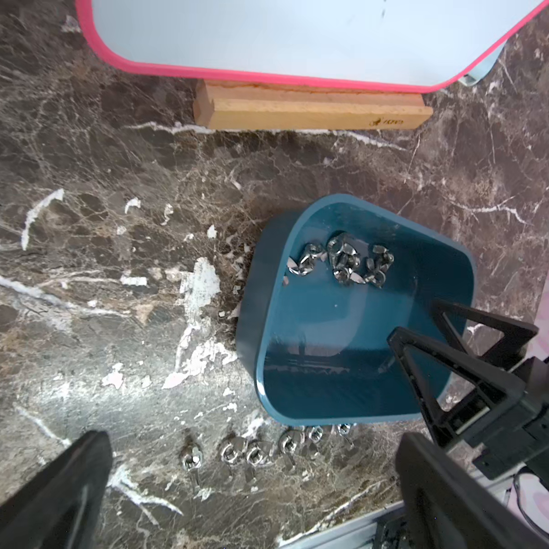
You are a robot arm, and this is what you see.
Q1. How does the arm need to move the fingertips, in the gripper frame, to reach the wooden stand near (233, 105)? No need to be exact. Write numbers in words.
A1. Left one centimetre, up nine centimetres, forward thirteen centimetres

